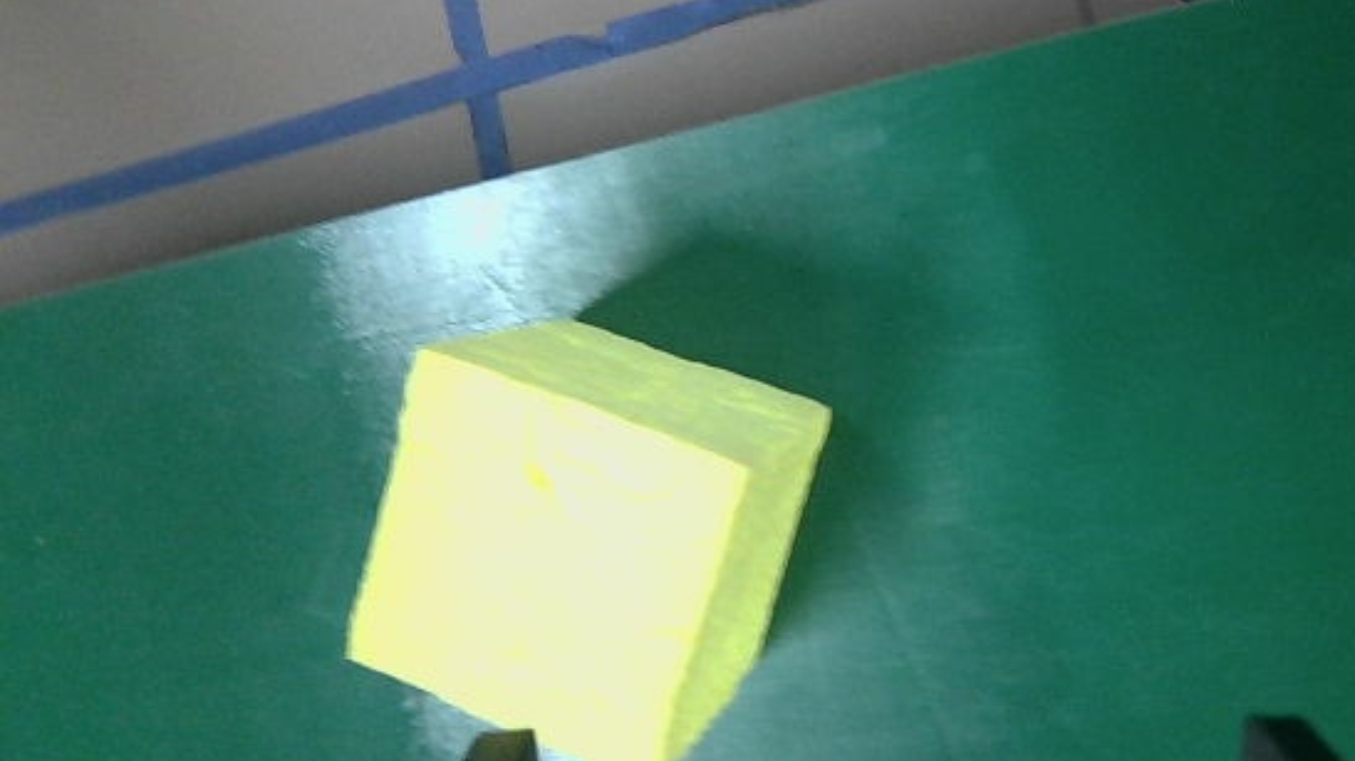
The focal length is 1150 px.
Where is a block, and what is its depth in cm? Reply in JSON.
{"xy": [588, 558], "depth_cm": 19.2}
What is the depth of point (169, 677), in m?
0.288
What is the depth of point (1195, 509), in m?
0.221
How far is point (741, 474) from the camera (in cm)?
18.4
